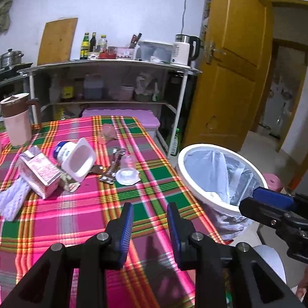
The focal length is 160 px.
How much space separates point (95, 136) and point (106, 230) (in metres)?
0.353

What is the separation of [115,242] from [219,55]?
1.242 meters

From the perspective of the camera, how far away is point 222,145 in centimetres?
144.3

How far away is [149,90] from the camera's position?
1.194 metres

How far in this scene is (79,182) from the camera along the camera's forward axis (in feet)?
0.809

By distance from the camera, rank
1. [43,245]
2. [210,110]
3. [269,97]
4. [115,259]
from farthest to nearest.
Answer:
1. [269,97]
2. [210,110]
3. [43,245]
4. [115,259]

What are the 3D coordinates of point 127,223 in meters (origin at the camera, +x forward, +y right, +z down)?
(0.089, -0.017, 0.043)

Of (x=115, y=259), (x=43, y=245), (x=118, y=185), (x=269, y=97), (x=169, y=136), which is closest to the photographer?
(x=115, y=259)

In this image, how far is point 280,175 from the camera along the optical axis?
1383mm

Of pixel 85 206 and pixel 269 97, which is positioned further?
pixel 269 97

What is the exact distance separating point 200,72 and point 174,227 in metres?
1.061

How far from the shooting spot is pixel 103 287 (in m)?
0.042

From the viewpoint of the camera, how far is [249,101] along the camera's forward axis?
125.0 centimetres

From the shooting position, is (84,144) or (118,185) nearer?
(84,144)

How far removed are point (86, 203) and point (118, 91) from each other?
1.101 meters

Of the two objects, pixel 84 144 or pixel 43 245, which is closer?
pixel 43 245

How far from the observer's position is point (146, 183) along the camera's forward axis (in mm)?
278

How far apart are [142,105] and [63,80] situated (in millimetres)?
708

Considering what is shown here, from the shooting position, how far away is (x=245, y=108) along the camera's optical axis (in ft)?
4.246

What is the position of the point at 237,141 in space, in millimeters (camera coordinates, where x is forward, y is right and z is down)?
(1505, 903, -146)

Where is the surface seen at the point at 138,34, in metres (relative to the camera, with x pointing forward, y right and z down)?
(1.032, -0.125, -1.031)

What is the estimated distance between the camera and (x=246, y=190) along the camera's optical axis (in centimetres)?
37.7

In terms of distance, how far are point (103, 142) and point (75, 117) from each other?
1.033 m
